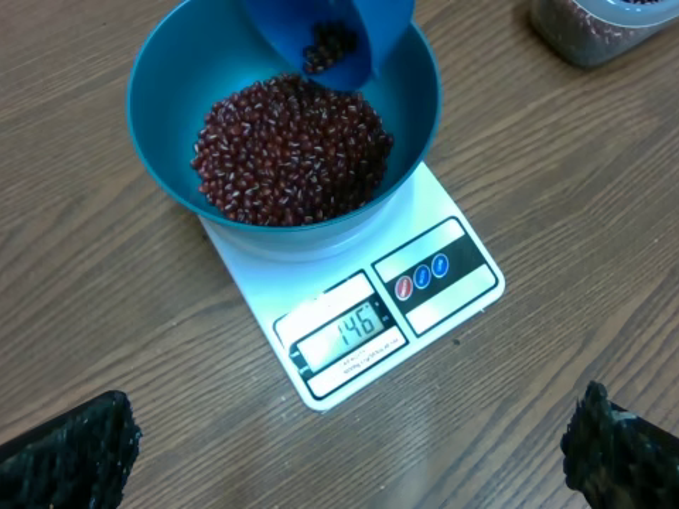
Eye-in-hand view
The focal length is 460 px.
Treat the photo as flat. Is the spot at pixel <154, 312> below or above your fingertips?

Above

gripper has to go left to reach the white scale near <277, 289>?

Yes

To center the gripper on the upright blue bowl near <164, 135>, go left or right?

Left

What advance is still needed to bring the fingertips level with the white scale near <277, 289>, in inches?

About 7.2 in

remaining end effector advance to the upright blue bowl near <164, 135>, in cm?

About 19.7 cm

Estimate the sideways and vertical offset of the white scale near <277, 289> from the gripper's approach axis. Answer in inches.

Left by 2.1 in; down by 3.0 in

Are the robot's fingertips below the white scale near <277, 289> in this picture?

Yes

